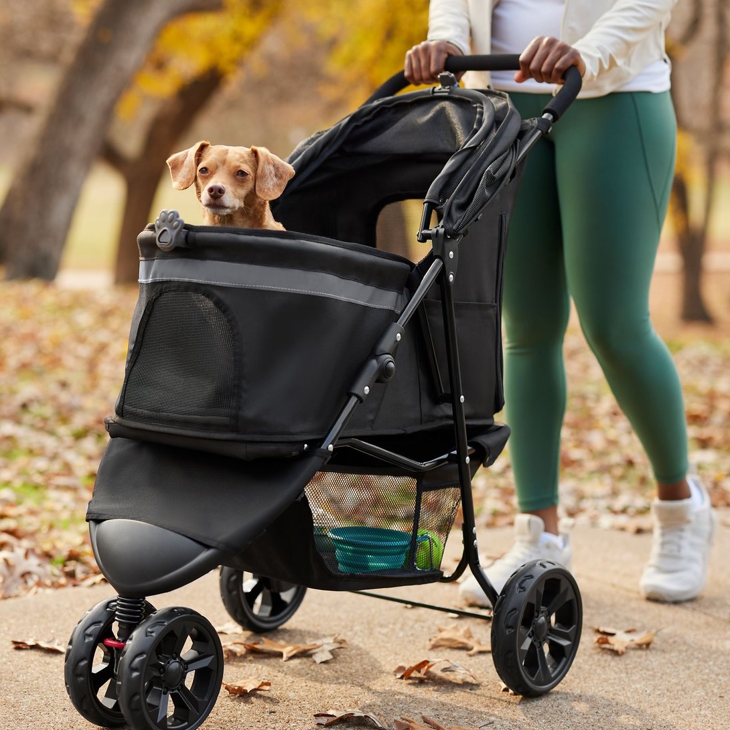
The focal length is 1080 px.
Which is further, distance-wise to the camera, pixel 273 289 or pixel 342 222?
pixel 342 222

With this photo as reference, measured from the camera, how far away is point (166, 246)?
2.33 meters

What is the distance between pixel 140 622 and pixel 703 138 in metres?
17.3

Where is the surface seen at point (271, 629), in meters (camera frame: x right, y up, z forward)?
(-0.28, -0.80, 3.25)

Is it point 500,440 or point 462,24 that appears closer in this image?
point 500,440

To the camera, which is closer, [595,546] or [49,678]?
[49,678]

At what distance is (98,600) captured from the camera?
3.45m

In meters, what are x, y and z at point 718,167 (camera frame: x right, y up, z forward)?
(7.42, 4.15, 22.54)

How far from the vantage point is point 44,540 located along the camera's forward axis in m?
4.32

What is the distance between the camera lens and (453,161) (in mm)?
2742

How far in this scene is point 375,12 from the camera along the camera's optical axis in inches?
491

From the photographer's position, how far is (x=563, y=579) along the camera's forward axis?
2859mm

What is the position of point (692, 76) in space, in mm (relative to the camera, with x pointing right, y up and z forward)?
(6376, 5620, 20929)

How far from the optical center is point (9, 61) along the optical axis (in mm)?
16176

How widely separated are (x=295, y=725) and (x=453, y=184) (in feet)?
4.56

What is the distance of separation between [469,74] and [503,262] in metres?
0.82

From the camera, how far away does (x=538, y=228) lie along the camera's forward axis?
134 inches

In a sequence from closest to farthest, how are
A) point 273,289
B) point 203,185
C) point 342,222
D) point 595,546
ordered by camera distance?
point 273,289 → point 203,185 → point 342,222 → point 595,546

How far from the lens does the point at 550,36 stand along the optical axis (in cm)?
318

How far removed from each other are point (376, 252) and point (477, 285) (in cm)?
47

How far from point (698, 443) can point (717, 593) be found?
3.06m

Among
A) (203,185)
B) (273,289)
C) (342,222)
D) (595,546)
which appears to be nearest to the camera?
(273,289)

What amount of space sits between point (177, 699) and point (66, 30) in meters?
15.5
